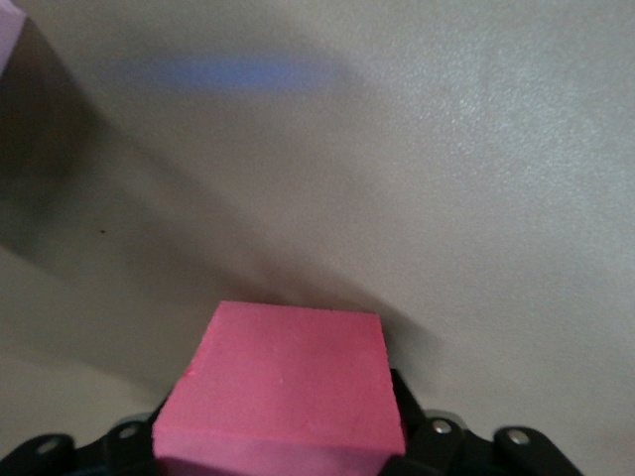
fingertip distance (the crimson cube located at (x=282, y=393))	6.8 cm
